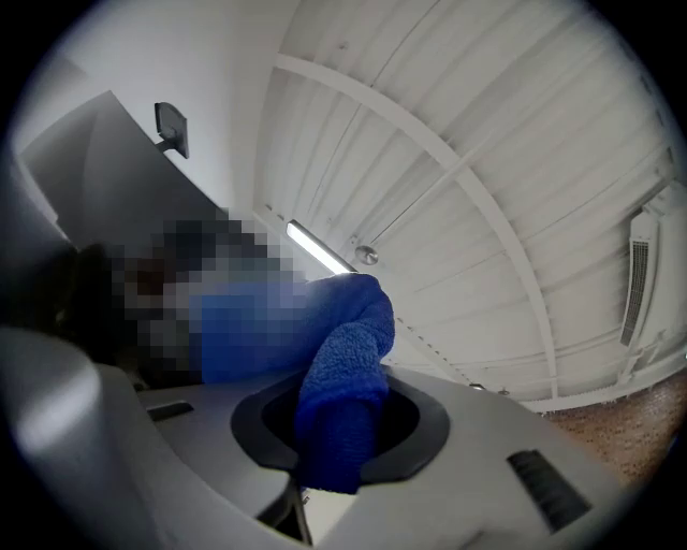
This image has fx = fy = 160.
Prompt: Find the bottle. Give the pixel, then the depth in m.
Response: I can't answer that: there isn't a bottle in the photo.

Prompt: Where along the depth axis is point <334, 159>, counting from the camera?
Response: 1.22 meters

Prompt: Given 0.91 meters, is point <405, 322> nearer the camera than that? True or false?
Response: False

